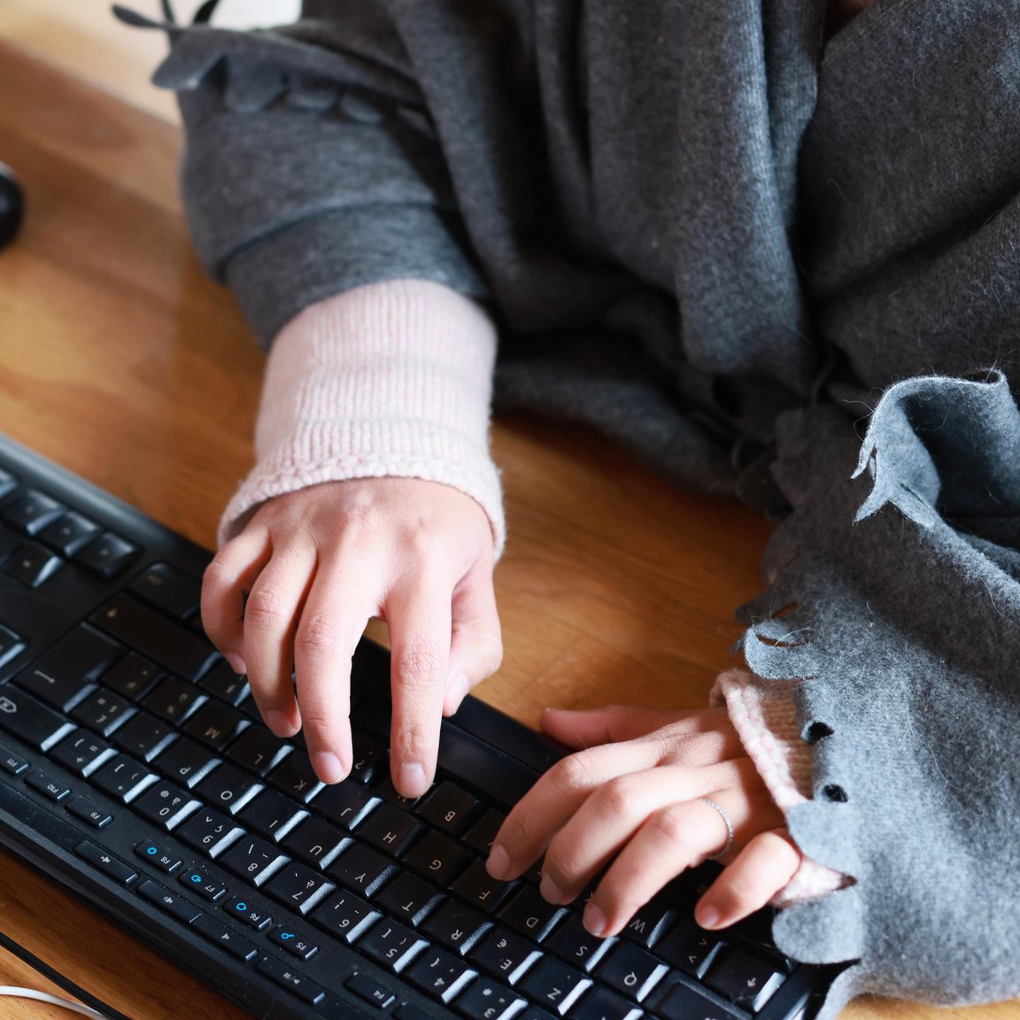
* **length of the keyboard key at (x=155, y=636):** 4.2 cm.
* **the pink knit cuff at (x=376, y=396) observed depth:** 82.5 cm.
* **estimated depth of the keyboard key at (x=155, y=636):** 79.1 cm.
